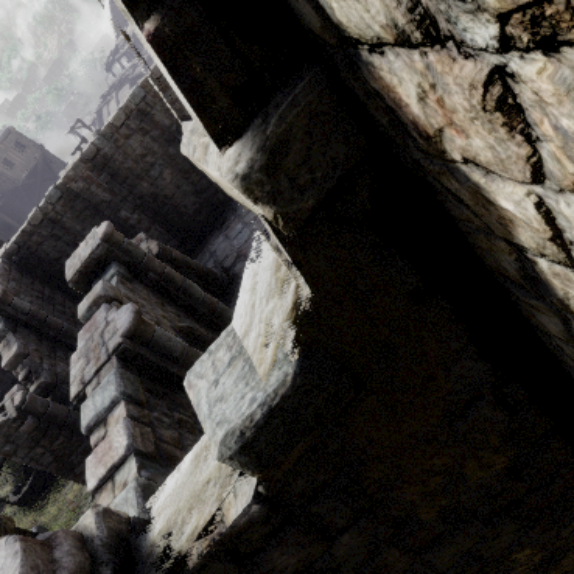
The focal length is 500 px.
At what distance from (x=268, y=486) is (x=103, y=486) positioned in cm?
377

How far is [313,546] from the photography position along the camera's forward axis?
127 inches

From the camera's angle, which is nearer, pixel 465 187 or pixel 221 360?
pixel 465 187

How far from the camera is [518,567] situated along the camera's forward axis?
453 cm

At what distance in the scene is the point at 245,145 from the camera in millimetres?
1914

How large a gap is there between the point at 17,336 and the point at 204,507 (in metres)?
15.4

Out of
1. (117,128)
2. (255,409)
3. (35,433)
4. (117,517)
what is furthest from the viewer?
(117,128)

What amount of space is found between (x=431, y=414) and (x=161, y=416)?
487cm

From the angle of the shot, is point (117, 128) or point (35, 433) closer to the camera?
point (35, 433)

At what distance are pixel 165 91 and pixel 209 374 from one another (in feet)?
64.7

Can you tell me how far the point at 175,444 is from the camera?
259 inches

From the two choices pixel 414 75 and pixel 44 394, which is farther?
pixel 44 394

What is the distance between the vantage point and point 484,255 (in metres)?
2.41

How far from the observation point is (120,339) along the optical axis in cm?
762

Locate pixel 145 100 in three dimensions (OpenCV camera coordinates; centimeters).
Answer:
(-563, -722, 2017)

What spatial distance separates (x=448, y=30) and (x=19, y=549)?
3349mm

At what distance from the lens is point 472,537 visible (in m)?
3.99

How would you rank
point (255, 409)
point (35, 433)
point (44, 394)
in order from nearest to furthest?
1. point (255, 409)
2. point (35, 433)
3. point (44, 394)

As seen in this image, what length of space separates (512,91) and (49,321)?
18.7m

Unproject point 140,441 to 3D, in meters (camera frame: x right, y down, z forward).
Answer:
(-1.81, 1.91, 5.94)

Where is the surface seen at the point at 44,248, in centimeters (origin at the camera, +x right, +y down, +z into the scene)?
(-1021, -151, 2088)

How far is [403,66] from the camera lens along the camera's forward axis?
1.46 meters

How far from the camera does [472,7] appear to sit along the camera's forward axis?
1050 mm
